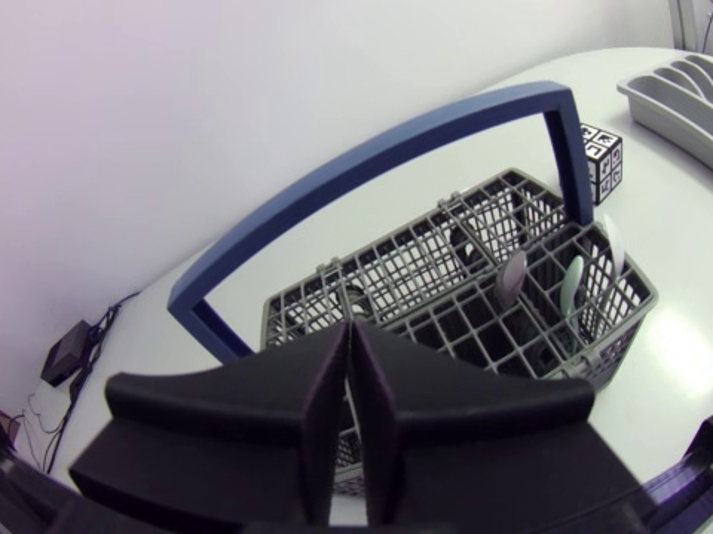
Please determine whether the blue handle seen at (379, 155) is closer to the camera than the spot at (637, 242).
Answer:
yep
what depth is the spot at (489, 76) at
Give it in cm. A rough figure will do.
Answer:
59 centimeters
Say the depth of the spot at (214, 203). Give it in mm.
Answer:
624 millimeters
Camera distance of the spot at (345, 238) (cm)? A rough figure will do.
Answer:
46 centimeters
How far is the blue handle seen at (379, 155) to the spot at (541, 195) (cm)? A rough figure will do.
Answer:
14 centimeters
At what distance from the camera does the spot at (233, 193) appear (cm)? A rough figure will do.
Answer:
62 centimeters
